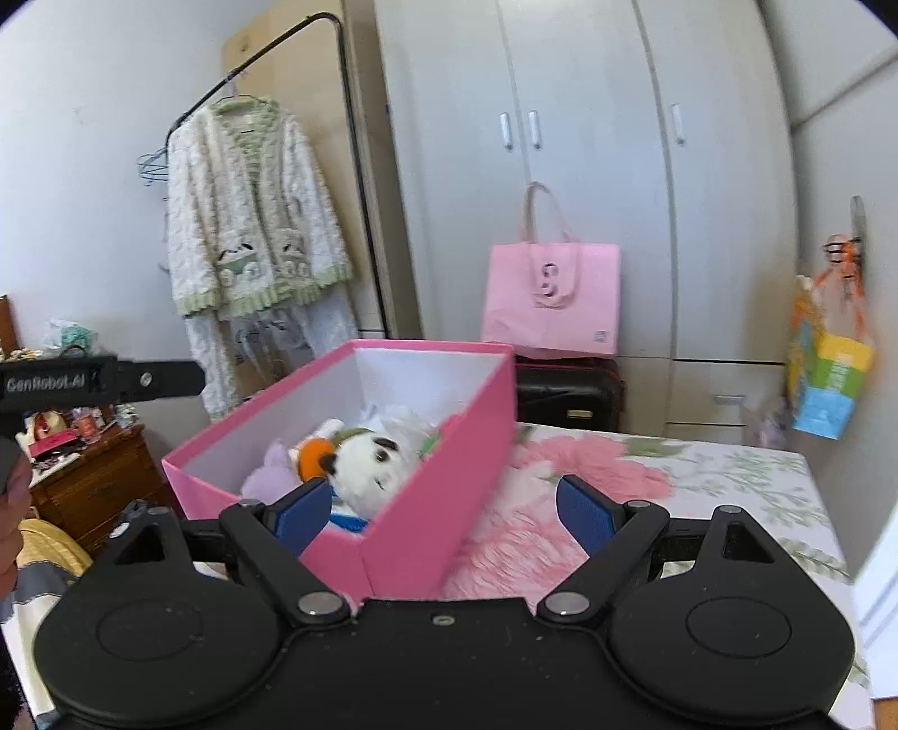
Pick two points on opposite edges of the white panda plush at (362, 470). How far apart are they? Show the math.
Physical size: about 6.1 cm
Opposite edges: (338, 496), (392, 440)
Size in the image = sqrt((392 - 338)^2 + (496 - 440)^2) = 78 px
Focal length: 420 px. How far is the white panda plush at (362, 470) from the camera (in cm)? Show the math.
Depth = focal length * physical size / size in the image = 420 * 6.1 / 78 = 32.8 cm
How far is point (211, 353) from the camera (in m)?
1.052
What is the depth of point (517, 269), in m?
0.960
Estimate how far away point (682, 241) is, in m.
0.842
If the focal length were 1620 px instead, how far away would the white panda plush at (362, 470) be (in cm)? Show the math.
Depth = focal length * physical size / size in the image = 1620 * 6.1 / 78 = 126.7 cm
